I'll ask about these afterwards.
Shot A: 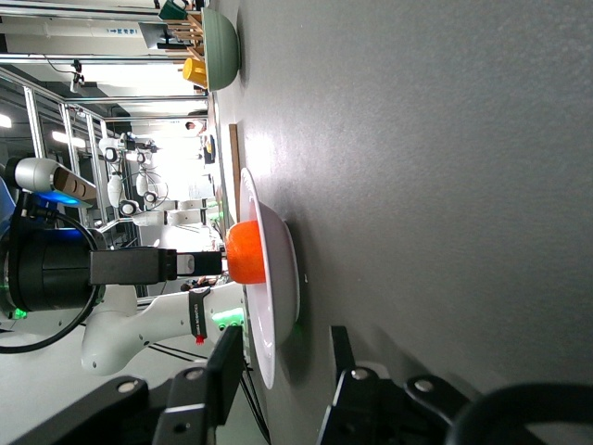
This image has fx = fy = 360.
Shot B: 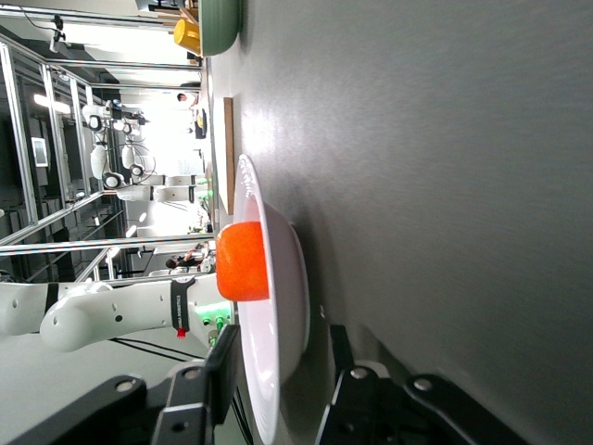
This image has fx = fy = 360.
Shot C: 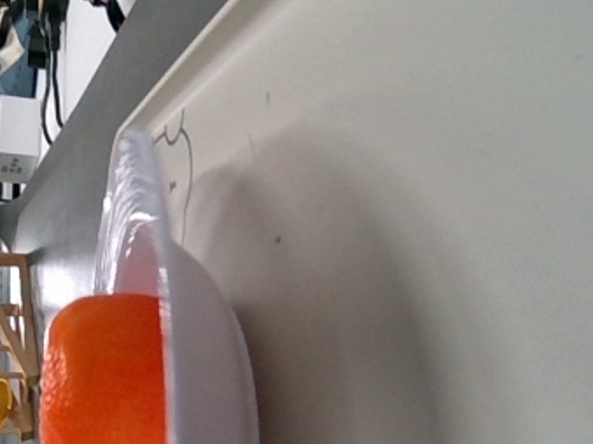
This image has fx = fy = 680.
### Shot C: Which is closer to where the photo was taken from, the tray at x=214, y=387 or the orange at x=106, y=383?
the tray

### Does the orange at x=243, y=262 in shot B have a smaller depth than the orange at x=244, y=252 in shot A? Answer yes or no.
yes

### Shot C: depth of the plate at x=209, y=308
around 18.1 cm

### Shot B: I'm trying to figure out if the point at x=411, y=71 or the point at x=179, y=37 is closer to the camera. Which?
the point at x=411, y=71

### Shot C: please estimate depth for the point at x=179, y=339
around 16.5 cm

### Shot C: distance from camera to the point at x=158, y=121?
around 34.6 cm

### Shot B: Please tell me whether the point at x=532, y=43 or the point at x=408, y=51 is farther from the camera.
the point at x=408, y=51

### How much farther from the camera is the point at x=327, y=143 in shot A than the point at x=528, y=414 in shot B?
13.5 cm

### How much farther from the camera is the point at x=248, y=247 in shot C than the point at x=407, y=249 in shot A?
9.0 cm

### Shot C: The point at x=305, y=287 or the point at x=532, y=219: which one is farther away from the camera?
the point at x=305, y=287

